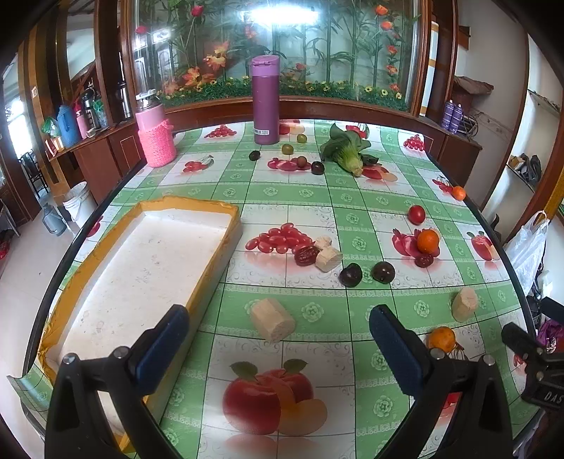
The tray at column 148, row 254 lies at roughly 25.7 centimeters from the camera.
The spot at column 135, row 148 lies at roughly 111.8 centimeters from the camera.
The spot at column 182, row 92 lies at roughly 97.6 centimeters from the camera.
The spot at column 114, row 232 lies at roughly 24.8 centimeters from the camera.
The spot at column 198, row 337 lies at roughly 18.9 centimeters from the camera.
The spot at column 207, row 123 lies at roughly 110.7 centimeters from the camera.
